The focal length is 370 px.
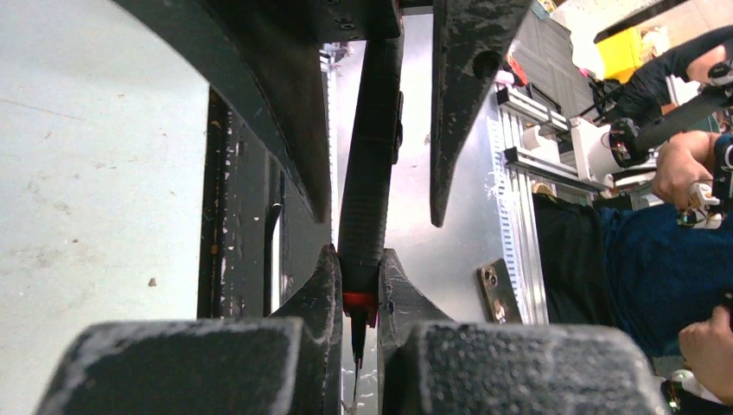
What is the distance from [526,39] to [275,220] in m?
3.146

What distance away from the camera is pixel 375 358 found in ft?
1.386

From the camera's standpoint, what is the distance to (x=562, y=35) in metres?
3.419

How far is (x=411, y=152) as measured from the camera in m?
0.539

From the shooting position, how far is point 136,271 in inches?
11.87

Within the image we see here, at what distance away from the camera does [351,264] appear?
123 millimetres

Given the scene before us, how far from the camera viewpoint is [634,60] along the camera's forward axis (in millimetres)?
3390

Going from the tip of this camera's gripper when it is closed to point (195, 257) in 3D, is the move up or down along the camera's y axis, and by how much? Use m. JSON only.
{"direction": "down", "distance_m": 0.026}

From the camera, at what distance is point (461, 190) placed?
0.600 meters

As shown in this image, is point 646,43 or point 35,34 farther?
point 646,43

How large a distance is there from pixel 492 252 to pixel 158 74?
1.728 feet

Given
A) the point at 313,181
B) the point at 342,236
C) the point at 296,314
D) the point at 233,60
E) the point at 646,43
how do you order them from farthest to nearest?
1. the point at 646,43
2. the point at 313,181
3. the point at 342,236
4. the point at 233,60
5. the point at 296,314

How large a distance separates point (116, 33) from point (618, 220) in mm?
1032

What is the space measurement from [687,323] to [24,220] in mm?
1052

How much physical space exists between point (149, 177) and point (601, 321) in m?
0.907

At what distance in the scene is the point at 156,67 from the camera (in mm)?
343

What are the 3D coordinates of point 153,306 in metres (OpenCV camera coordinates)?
(-0.178, 0.081, 0.304)

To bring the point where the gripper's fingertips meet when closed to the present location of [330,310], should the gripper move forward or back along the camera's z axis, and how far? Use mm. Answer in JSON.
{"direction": "back", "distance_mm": 66}

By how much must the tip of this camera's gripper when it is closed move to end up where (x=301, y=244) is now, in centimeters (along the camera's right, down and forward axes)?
(-7.0, 2.0, 24.6)

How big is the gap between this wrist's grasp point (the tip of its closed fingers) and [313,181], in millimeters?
35

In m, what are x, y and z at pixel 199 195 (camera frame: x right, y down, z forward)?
(-0.158, -0.012, 0.345)

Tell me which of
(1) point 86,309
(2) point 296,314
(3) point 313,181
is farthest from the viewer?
(1) point 86,309

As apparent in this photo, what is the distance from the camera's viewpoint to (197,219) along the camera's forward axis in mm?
340

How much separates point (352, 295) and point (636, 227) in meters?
0.951

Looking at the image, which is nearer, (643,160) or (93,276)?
(93,276)

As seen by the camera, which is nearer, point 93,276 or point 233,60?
point 233,60

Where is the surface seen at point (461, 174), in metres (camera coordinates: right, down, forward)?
(0.151, -0.056, 0.609)
